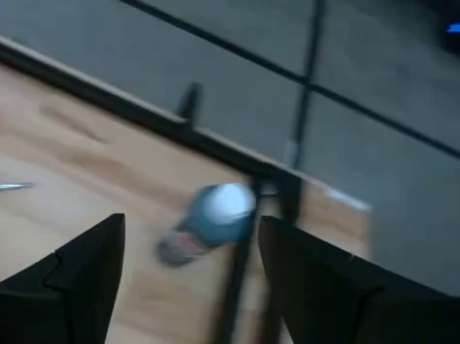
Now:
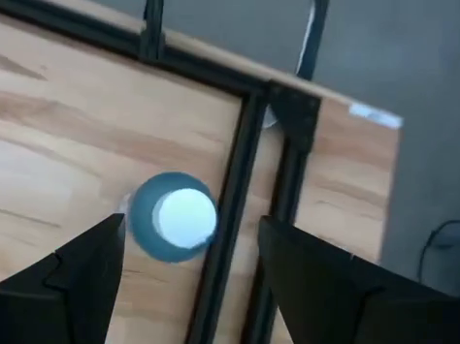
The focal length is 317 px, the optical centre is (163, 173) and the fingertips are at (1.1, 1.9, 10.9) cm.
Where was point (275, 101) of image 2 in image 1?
[274, 180]
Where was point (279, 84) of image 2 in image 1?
[275, 168]
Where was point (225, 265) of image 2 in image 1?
[235, 299]
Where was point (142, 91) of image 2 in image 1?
[178, 162]
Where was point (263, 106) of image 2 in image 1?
[265, 181]
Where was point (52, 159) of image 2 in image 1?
[108, 198]
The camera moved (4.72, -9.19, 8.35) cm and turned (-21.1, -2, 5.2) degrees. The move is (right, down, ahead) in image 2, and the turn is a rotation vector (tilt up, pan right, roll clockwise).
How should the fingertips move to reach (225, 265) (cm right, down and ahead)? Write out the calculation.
Match in image 1: (235, 299)
Lens distortion: small
Without the rotation = (235, 299) rotated by (21.1, 2, -5.2) degrees = (247, 170)
Shift in y = 170 - 265 = -95 px
Pixels from centre = 170 - 173 = -3 px
Depth = (focal length · move down - pixels from centre · move ahead) / shift = (317 · (-9.19) - (-3) · 8.35) / (-95) = (-2913.23 - (-25.05)) / (-95) = -2888.18 / (-95) = 30.4 cm
Right of the camera = (x - centre x) · depth / focal length = (225 - 163) · 30.4 / 317 = 5.9 cm
Down from the camera = (y - centre y) · depth / focal length = (265 - 173) · 30.4 / 317 = 8.8 cm
From the fingertips = (right, down, depth) - fingertips = (5.9, 8.8, 30.4) - (1.1, 1.9, 10.9) = (4.8, 6.9, 19.5) cm
Between the fingers? no
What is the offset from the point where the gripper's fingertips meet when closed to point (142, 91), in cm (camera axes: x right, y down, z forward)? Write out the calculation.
Match in image 1: (178, 162)
Lens distortion: small
Without the rotation = (178, 162) rotated by (21.1, 2, -5.2) degrees = (184, 36)
Shift in y = 36 - 91 = -55 px
Pixels from centre = 36 - 173 = -137 px
Depth = (focal length · move down - pixels from centre · move ahead) / shift = (317 · (-9.19) - (-137) · 8.35) / (-55) = (-2913.23 - (-1143.95)) / (-55) = -1769.28 / (-55) = 32.2 cm
Right of the camera = (x - centre x) · depth / focal length = (142 - 163) · 32.2 / 317 = -2.1 cm
Down from the camera = (y - centre y) · depth / focal length = (91 - 173) · 32.2 / 317 = -8.3 cm
From the fingertips = (right, down, depth) - fingertips = (-2.1, -8.3, 32.2) - (1.1, 1.9, 10.9) = (-3.2, -10.2, 21.3) cm
Between the fingers? no
